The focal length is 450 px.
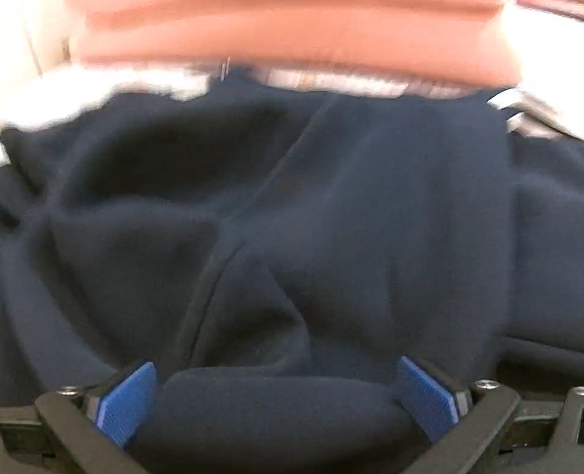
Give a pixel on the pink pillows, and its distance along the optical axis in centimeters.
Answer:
(292,11), 47.8 centimeters

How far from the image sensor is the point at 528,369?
6.18 inches

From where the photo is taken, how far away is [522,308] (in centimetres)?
16.9

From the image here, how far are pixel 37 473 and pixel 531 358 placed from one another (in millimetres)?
168

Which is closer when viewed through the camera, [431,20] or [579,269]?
[579,269]

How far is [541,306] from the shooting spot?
0.550ft

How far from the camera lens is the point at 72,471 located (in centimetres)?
6.1

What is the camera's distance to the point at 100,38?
1.941ft

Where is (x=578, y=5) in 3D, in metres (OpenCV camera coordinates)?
(0.553, -0.450, 0.649)

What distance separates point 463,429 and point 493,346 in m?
0.092

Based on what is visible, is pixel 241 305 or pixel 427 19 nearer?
pixel 241 305

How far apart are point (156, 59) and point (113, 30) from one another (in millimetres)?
85

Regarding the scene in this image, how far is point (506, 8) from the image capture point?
1.311 feet

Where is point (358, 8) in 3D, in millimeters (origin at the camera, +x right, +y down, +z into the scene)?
(75, -254, 448)

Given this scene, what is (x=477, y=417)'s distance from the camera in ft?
0.248

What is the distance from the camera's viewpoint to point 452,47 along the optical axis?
17.05 inches

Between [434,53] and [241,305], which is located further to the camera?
[434,53]

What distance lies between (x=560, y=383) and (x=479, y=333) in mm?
45
